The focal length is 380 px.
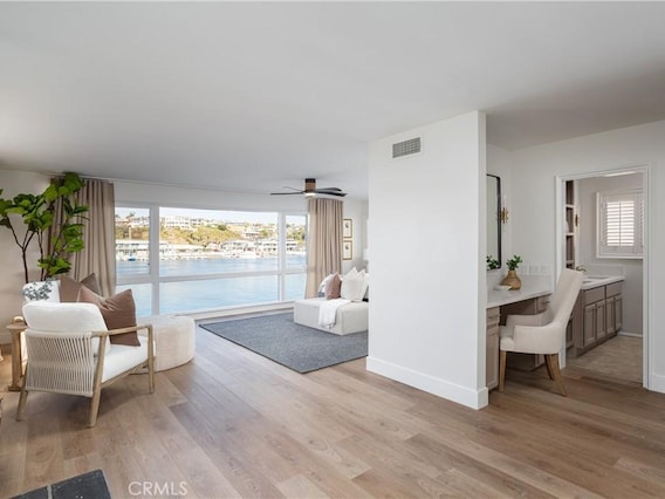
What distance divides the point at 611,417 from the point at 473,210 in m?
1.83

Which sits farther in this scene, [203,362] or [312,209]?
[312,209]

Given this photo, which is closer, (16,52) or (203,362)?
(16,52)

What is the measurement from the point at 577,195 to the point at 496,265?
2413mm

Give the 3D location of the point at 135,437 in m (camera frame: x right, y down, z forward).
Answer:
(-1.33, 1.27, 2.61)

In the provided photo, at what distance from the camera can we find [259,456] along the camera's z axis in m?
2.38

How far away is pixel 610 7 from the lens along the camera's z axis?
1.64 meters

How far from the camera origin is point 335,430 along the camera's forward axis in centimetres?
269

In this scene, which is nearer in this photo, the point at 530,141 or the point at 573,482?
the point at 573,482

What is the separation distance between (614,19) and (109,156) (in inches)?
183

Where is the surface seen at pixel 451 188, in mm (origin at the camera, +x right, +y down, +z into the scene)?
(979, -506, 3158)

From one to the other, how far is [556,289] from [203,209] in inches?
223

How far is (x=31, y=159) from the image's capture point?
179 inches

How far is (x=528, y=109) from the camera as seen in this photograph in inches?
116

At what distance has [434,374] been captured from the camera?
3308 mm

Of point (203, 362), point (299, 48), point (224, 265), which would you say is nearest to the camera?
point (299, 48)

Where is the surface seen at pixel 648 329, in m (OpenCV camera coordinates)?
(2.77, 0.70, 3.34)

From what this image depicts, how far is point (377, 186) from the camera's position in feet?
12.5

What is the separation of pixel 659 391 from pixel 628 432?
1.04 metres

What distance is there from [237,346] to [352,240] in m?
4.70

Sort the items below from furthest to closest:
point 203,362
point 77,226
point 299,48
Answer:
point 77,226, point 203,362, point 299,48

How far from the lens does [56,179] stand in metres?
5.43

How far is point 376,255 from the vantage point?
12.6 ft
